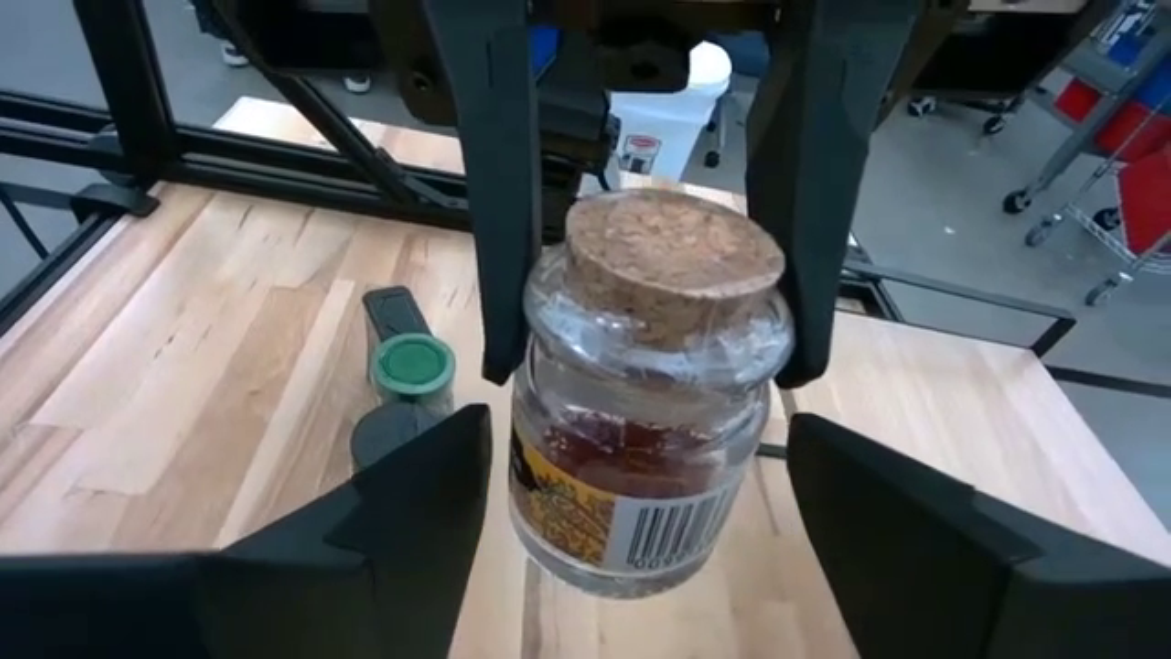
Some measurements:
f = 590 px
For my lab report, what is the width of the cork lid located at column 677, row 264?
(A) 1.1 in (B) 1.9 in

(A) 1.1 in

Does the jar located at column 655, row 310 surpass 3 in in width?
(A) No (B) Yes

(A) No

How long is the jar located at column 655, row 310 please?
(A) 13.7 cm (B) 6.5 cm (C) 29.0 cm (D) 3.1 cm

(B) 6.5 cm

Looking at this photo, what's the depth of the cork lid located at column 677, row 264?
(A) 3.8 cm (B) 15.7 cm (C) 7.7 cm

(C) 7.7 cm

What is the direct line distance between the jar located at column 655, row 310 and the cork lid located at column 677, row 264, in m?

0.008 m

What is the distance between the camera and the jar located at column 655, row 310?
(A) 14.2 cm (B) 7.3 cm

(B) 7.3 cm

